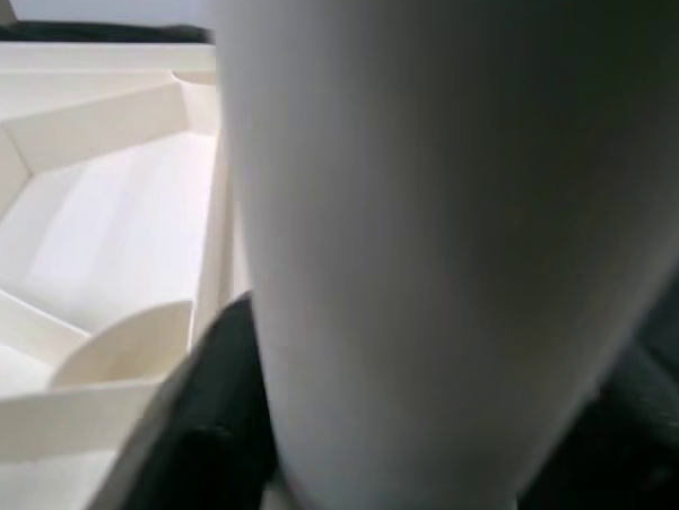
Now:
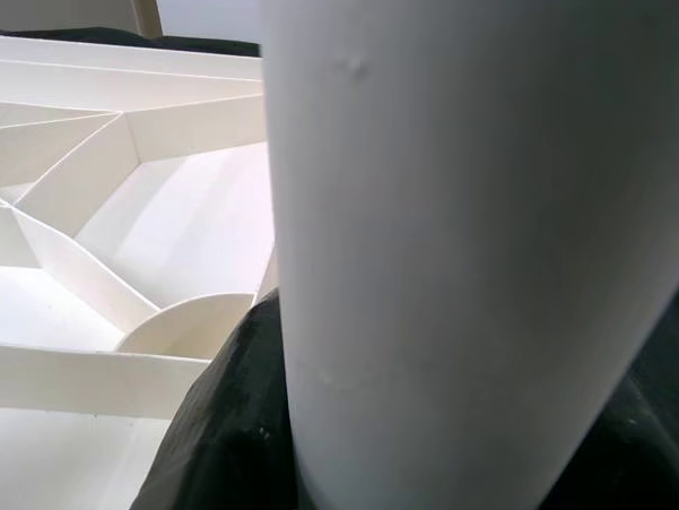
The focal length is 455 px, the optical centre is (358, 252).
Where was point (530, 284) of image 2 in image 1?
[485, 348]
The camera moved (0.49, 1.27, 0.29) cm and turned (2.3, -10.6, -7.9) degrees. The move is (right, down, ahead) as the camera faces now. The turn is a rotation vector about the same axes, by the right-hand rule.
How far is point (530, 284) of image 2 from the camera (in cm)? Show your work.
Same point in image 1: (485, 348)
Lens distortion: small
Without the rotation = (485, 348) rotated by (-2.3, 10.6, 7.9) degrees = (566, 399)
Shift in y = 399 - 284 = 115 px
Pixels from centre = 399 - 252 = 147 px
Depth = (focal length · move down - pixels from centre · move ahead) / shift = (455 · 1.27 - 147 · 0.29) / 115 = (577.85 - 42.63) / 115 = 535.22 / 115 = 4.7 cm
